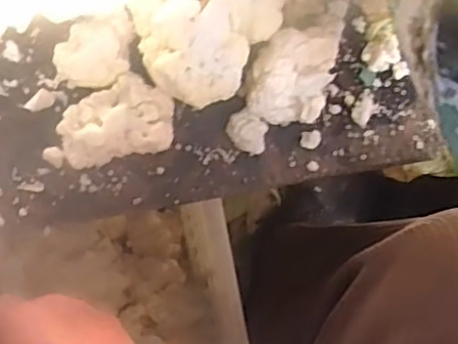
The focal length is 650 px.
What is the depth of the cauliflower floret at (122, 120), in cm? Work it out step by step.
Endpoints: (56, 131), (173, 104)
True span: about 7.9 cm
Span in pixels = sqrt((173 - 56)^2 + (131 - 104)^2) = 120 px
Distance = focal length * true span / span in pixels = 650 * 7.9 / 120 = 42.8 cm
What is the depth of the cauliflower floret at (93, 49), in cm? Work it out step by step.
Endpoints: (54, 48), (128, 48)
True span: about 5.1 cm
Span in pixels = 128 - 54 = 74 px
Distance = focal length * true span / span in pixels = 650 * 5.1 / 74 = 44.8 cm
